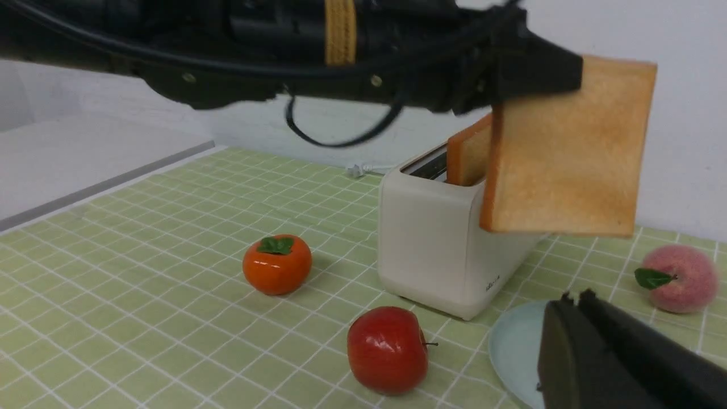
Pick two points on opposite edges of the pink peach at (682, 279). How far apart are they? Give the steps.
Real size ≈ 7.5 cm
Opposite edges: (675, 245), (689, 312)
Size in the image = √((689 - 675)² + (312 - 245)²) = 68 px
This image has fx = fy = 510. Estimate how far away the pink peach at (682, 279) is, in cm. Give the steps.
Distance from the camera = focal length · real size / size in the image = 510 · 7.5 / 68 = 56.2 cm
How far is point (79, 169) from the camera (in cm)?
115.5
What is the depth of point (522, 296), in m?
0.64
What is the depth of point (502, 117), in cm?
34.1
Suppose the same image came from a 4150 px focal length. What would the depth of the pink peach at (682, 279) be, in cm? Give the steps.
Distance from the camera = focal length · real size / size in the image = 4150 · 7.5 / 68 = 457.7 cm
